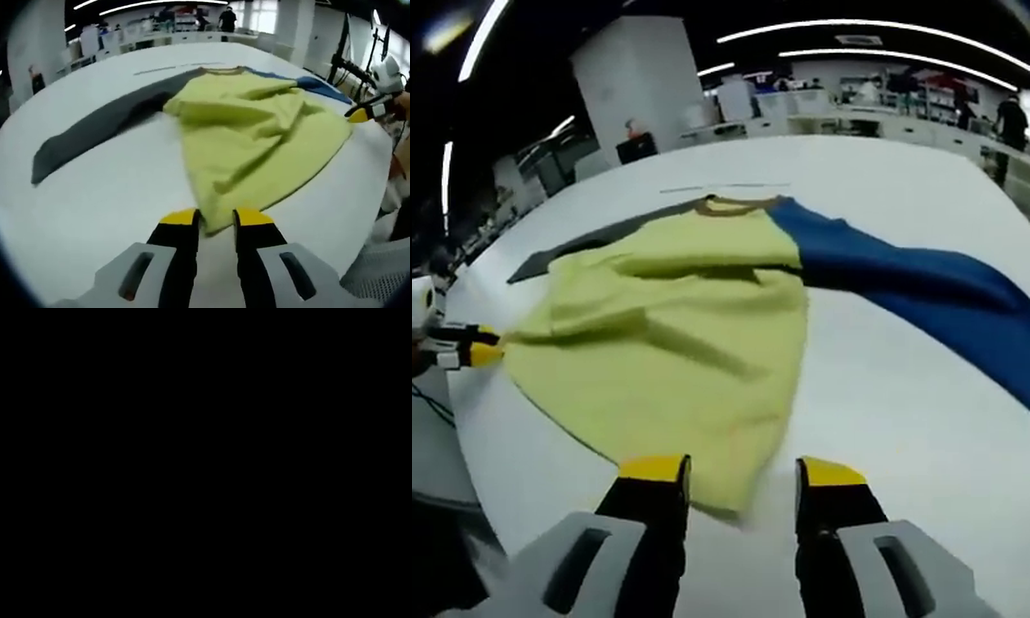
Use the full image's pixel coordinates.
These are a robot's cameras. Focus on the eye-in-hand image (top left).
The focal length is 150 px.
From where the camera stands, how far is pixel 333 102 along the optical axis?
12.07 inches

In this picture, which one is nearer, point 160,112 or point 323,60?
point 160,112

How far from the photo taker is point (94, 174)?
0.14 meters

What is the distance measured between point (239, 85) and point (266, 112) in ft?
0.44

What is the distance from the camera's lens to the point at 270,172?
0.15m

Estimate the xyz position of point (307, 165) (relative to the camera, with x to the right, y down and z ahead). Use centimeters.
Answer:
(12.7, 1.6, 15.9)

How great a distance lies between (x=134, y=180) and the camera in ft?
0.48

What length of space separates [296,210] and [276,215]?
0.02 m

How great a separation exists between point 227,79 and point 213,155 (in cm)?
23.0

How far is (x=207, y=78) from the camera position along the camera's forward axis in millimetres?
312

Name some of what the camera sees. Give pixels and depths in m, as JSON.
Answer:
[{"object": "blue sleeve", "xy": [315, 85], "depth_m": 0.354}, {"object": "white tabletop", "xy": [101, 191], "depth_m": 0.132}, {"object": "garment", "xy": [255, 131], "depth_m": 0.188}, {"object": "dark grey sleeve", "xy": [97, 131], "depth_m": 0.192}]

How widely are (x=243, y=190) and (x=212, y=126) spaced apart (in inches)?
3.77

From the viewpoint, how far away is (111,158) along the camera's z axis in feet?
0.53

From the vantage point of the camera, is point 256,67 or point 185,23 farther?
point 185,23

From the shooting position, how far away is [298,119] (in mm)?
224

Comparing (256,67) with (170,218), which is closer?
(170,218)

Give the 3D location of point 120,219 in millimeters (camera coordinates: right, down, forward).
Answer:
(-78, 61, 116)

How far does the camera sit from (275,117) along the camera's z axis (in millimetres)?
195
